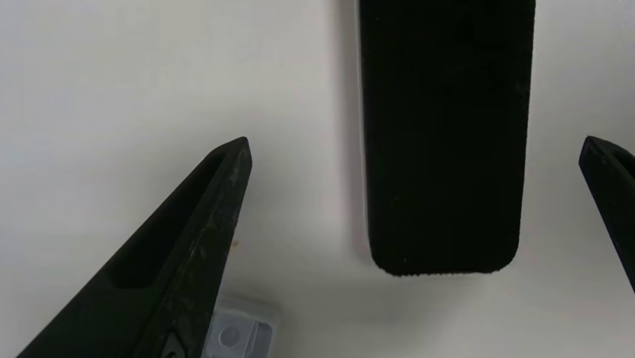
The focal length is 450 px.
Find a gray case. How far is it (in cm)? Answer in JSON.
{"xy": [236, 356], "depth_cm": 20.9}
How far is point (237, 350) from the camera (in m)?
0.207
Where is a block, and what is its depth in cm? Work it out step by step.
Position in the image: (446, 83)
Endpoints: (361, 91), (529, 91)
Size in pixels = 529 - 361 = 168 px
Actual size ≈ 5.5 cm
Distance from the camera = focal length * actual size / size in pixels = 450 * 5.5 / 168 = 14.7 cm
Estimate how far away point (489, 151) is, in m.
0.154
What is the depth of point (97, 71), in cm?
18.2
